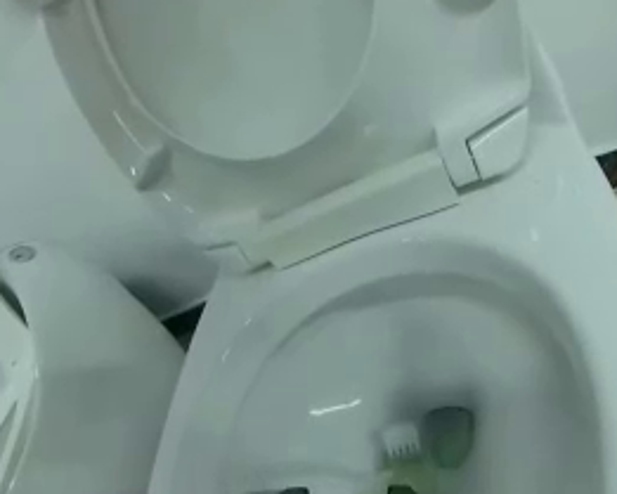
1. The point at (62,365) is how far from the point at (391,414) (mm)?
552
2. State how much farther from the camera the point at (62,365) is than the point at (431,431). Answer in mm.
167
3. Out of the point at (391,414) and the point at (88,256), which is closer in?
point at (391,414)
